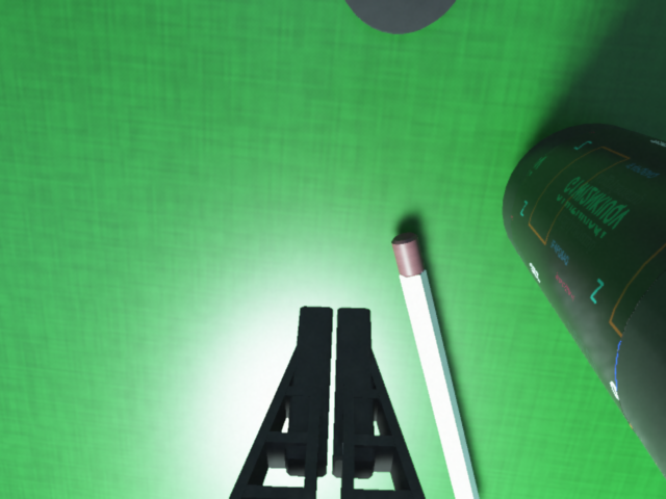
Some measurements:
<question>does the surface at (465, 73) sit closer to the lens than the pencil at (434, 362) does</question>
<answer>yes</answer>
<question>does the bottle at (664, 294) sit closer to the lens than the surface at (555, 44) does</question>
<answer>yes</answer>
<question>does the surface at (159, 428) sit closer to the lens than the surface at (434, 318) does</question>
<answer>no</answer>
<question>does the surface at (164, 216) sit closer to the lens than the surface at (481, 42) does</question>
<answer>no</answer>
